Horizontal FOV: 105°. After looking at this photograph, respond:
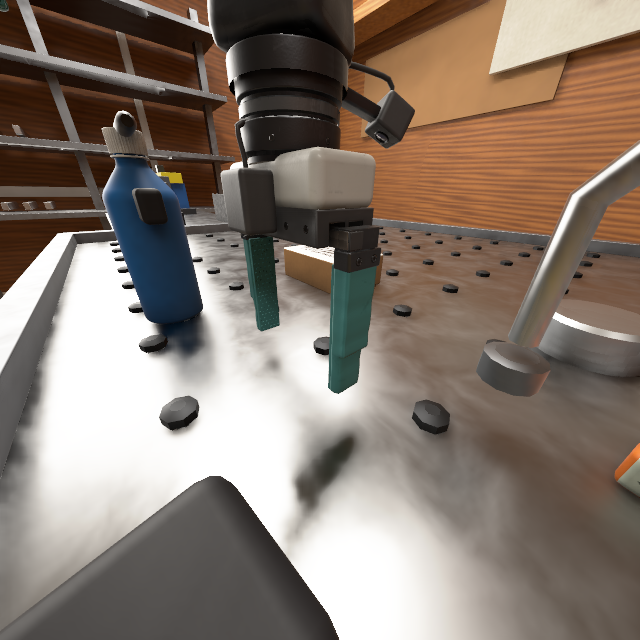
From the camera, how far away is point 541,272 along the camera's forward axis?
0.133m

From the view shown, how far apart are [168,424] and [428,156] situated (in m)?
3.431

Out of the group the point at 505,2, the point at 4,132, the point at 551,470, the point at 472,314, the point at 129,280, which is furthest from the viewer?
the point at 4,132

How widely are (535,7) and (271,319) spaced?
3199mm

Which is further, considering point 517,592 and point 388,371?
point 388,371

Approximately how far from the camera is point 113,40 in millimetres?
2656

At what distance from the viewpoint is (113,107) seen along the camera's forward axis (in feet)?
9.279

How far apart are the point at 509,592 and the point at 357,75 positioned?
14.407 ft

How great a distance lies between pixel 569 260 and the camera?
12.3 centimetres

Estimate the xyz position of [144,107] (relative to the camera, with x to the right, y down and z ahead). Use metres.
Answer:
(-2.153, -2.607, 2.985)

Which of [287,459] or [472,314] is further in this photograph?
[472,314]

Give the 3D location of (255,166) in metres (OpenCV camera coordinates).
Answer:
(-0.042, -0.099, 0.157)

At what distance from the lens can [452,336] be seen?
31.2 cm

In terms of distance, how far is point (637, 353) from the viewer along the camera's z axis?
231 millimetres

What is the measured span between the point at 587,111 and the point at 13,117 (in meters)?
5.116

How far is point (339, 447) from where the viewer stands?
0.175 m

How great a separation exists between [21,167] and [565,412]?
14.611 ft

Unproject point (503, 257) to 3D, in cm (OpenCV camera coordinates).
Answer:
(53.1, -18.1, 70.5)

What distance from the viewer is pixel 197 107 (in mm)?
3115

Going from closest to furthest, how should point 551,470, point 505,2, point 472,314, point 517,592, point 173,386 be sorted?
point 517,592, point 551,470, point 173,386, point 472,314, point 505,2

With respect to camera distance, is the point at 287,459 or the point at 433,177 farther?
the point at 433,177

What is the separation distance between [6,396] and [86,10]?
13.580 feet

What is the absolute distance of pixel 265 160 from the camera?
14.2 centimetres
